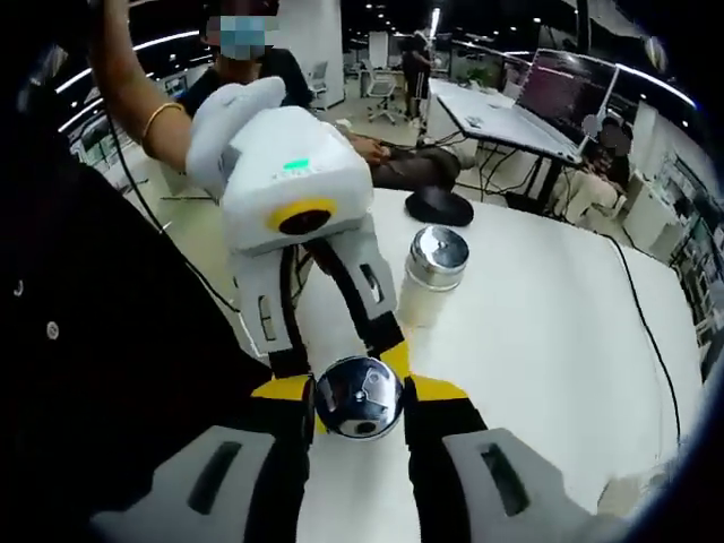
Which is further into the scene, the point at x=381, y=335 or the table at pixel x=543, y=328?
Answer: table at pixel x=543, y=328
Compared to the bottle at pixel x=359, y=398, how much farther from the lens is the point at x=526, y=174 in mm? Just the number.
Answer: 1318
Which of the point at x=333, y=380 and the point at x=518, y=368 is at the front, depth-wise?
Answer: point at x=333, y=380
Is the point at x=543, y=372 nearer the camera than the point at x=393, y=199 is? Write 1 for yes and 0 for no.
Answer: 1
I want to know how far the point at x=467, y=363 is from the camera. (in mm) Just the number.
Answer: 190
For the log: distance between the table at pixel x=543, y=328 and the bottle at pixel x=359, y=398 in mm? Just the number.
Answer: 232
For the log: distance between the point at x=333, y=380 and the point at x=467, y=363 in mm? Just the number.
Answer: 143
Based on this photo, what's the distance between the point at x=381, y=335 and the point at x=393, y=199 in mm? Just the number.
Answer: 261
